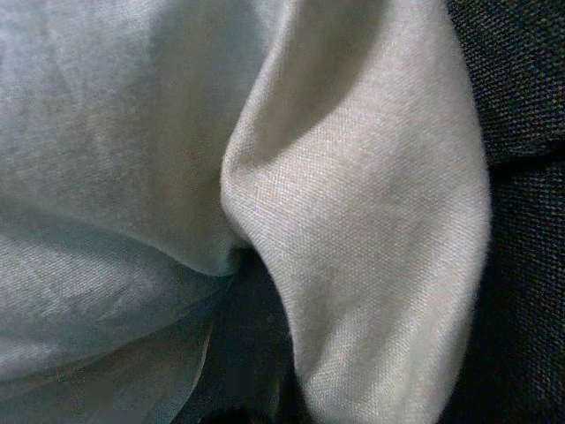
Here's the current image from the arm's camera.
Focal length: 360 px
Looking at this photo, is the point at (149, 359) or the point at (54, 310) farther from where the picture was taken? The point at (149, 359) is farther.
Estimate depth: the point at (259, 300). It's 0.061m away.
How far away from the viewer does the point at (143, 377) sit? That's 0.085m.
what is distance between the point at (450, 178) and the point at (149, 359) 0.076m
